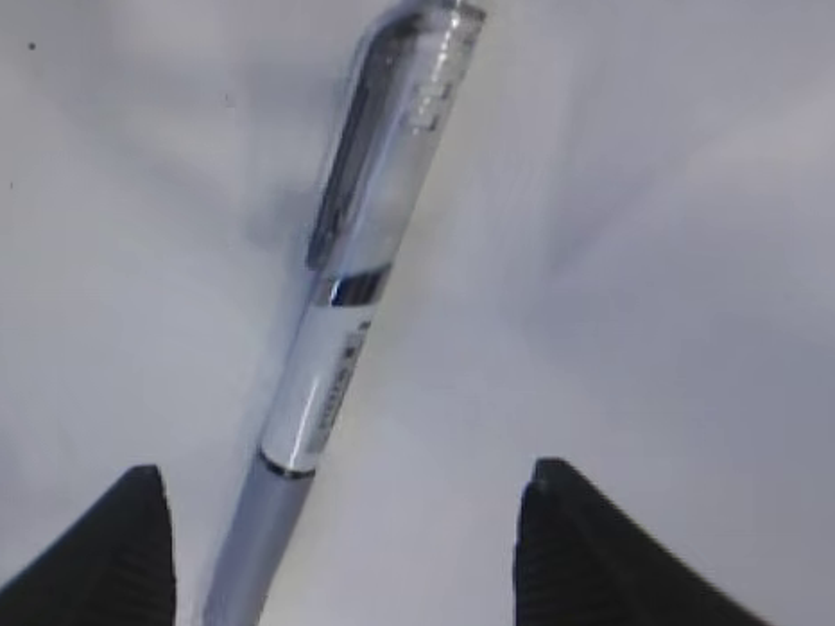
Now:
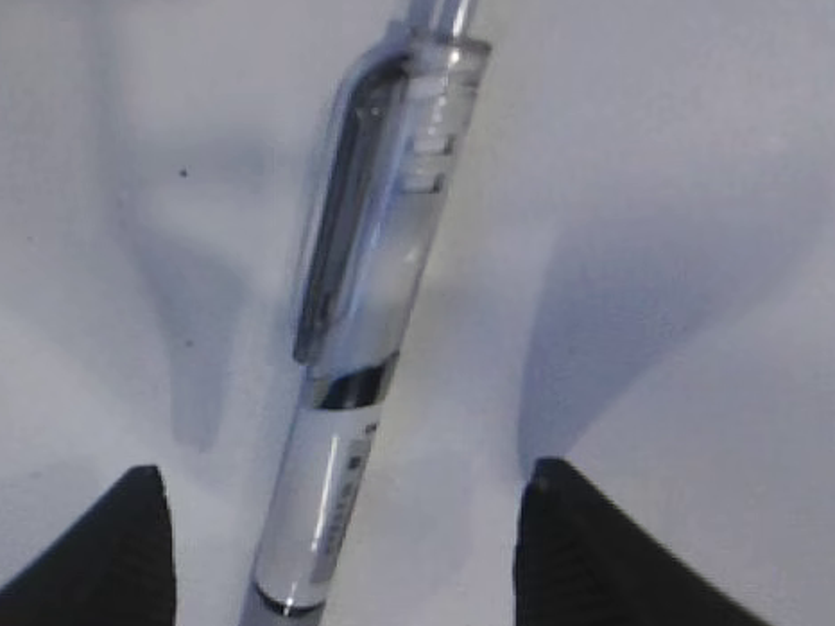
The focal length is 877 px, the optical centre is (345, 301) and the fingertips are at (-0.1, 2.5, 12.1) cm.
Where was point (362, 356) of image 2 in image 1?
[363, 262]
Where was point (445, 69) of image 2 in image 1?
[448, 28]
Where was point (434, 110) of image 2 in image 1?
[436, 61]
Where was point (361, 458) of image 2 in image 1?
[355, 349]
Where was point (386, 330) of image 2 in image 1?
[384, 242]
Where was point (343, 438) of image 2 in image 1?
[341, 331]
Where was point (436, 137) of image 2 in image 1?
[437, 84]
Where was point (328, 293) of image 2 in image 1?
[339, 209]
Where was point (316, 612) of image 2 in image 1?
[308, 478]
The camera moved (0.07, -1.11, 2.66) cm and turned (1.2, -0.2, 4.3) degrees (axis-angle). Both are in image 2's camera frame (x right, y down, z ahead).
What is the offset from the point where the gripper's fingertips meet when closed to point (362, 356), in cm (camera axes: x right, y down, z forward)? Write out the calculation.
Match in image 1: (363, 262)
Lens distortion: small
With the camera's turn undone = (363, 262) rotated by (-1.2, 0.2, -4.3) degrees = (364, 279)
Parallax in y = 279 − 356 = -77 px
Pixels from centre = 279 − 301 = -22 px
Depth = (focal length × move down − pixels from centre × move ahead) / parallax = (877 × (-1.11) − (-22) × 2.66) / (-77) = (-973.47 − (-58.52)) / (-77) = -914.95 / (-77) = 11.9 cm
Right of the camera = (x − centre x) × depth / focal length = (362 − 345) × 11.9 / 877 = 0.2 cm
Down from the camera = (y − centre y) × depth / focal length = (356 − 301) × 11.9 / 877 = 0.7 cm
Offset = (right, down, depth) − fingertips = (0.2, 0.7, 11.9) − (-0.1, 2.5, 12.1) = (0.3, -1.8, -0.2) cm
Between the fingers? maybe
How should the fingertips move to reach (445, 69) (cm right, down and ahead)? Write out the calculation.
Match in image 1: (448, 28)
Lens distortion: small
With the camera's turn undone = (448, 28) rotated by (-1.2, 0.2, -4.3) degrees = (430, 41)
Parallax in y = 41 − 69 = -28 px
Pixels from centre = 41 − 301 = -260 px
Depth = (focal length × move down − pixels from centre × move ahead) / parallax = (877 × (-1.11) − (-260) × 2.66) / (-28) = (-973.47 − (-691.6)) / (-28) = -281.87 / (-28) = 10.1 cm
Right of the camera = (x − centre x) × depth / focal length = (445 − 345) × 10.1 / 877 = 1.2 cm
Down from the camera = (y − centre y) × depth / focal length = (69 − 301) × 10.1 / 877 = -2.7 cm
Offset = (right, down, depth) − fingertips = (1.2, -2.7, 10.1) − (-0.1, 2.5, 12.1) = (1.3, -5.2, -2.0) cm
Between the fingers? no
